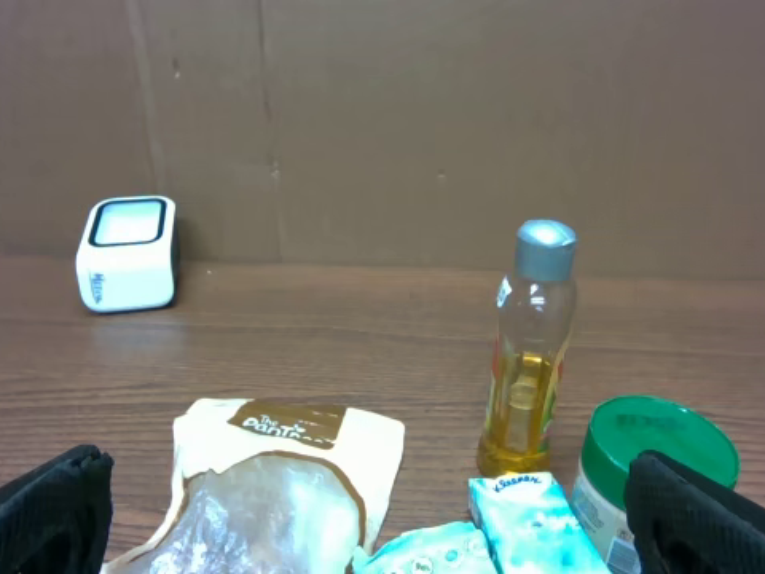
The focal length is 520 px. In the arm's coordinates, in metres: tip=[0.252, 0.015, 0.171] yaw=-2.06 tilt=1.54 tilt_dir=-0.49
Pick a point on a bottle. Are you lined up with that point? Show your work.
Bottle: at (537, 286)
Where the gripper would land if lowered straight down: below the picture
Offset right in the picture ≈ 0.084 m
Offset up in the picture ≈ 0.178 m
Picture right, in the arm's axes = (cos(yaw), sin(yaw)) = (cos(-2.06), sin(-2.06)) = (-0.470, -0.883)
Picture up, in the arm's axes = (-sin(yaw), cos(yaw)) = (0.883, -0.470)
Move = offset right × picture right + offset up × picture up = 0.084 × (-0.470, -0.883) + 0.178 × (0.883, -0.470) = (0.118, -0.158) m
New position = tip + move = (0.252, 0.015) + (0.118, -0.158) = (0.370, -0.143) m
Distance to move = √(0.118² + (-0.158)²) = 0.197 m
Lined up (within 0.02 m)? 0.197 ≥ 0.02, so no
